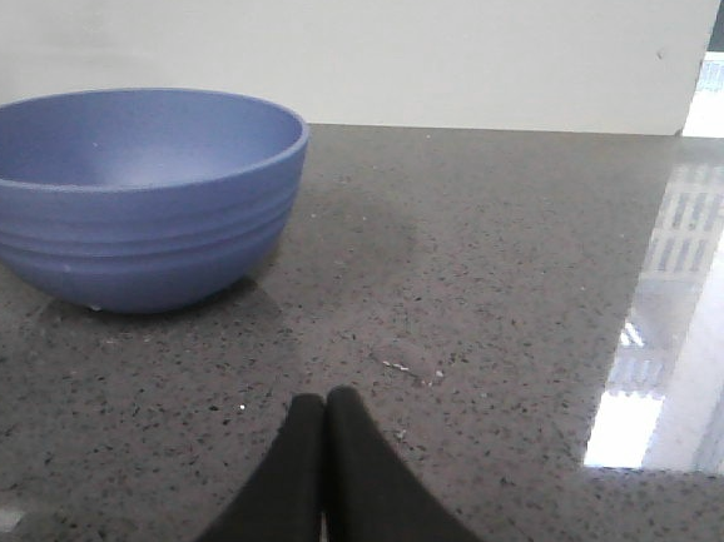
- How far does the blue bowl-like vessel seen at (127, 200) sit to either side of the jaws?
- Roughly 6cm left.
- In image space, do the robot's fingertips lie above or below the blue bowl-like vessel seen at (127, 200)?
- The robot's fingertips appear below the blue bowl-like vessel seen at (127, 200) in the shot.
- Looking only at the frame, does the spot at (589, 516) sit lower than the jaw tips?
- Yes.
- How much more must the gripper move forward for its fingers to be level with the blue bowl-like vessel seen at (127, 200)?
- Something like 10cm.
